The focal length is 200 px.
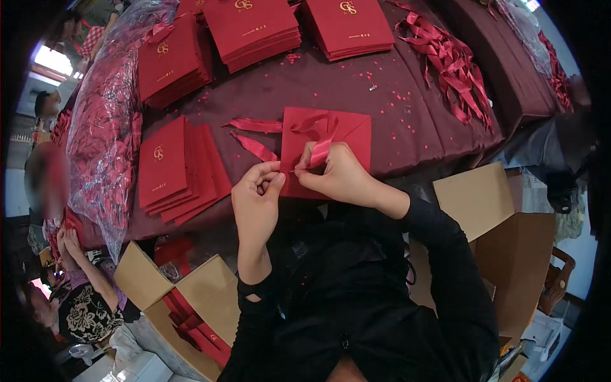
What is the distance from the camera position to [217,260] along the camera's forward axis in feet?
1.619

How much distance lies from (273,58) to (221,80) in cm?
10.8

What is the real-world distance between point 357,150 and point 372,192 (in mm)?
78

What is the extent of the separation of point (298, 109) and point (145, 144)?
1.069ft

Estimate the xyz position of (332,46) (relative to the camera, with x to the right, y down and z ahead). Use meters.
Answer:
(0.047, -0.250, 0.267)

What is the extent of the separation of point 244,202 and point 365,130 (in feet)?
0.687

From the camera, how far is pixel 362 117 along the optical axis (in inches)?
11.21

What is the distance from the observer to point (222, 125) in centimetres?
30.6

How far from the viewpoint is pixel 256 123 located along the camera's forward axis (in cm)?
30.1

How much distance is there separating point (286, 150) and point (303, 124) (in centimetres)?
4.6

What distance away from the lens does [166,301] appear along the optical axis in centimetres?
55.9

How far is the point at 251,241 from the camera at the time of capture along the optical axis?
0.243 meters

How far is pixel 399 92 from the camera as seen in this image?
0.288 m

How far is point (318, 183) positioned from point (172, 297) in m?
0.777

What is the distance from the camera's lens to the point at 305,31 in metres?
0.297

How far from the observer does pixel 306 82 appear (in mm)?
296

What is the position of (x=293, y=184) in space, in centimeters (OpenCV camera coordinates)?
(-1.8, -1.0, 28.8)

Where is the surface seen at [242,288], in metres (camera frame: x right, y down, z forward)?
(-0.109, 0.170, 0.300)
